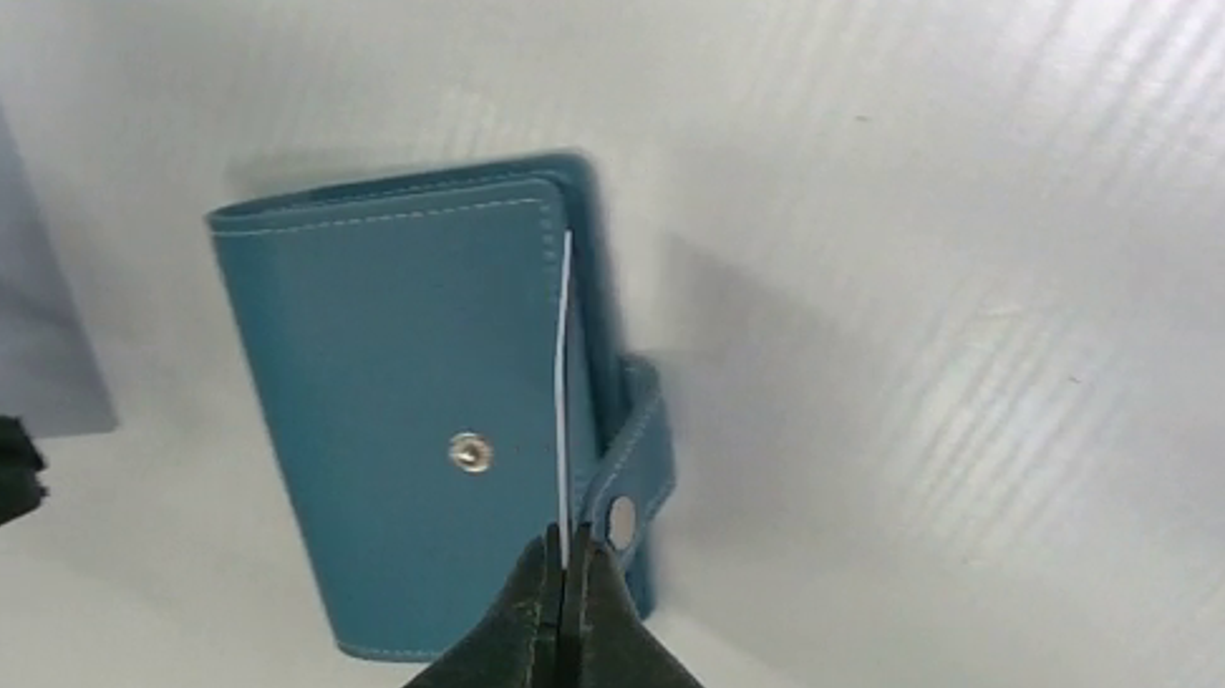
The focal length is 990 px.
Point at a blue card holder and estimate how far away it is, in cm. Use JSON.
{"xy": [394, 301], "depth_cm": 19.4}
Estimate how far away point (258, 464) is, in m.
0.237
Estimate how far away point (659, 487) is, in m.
0.203
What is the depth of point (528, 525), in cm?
20.6
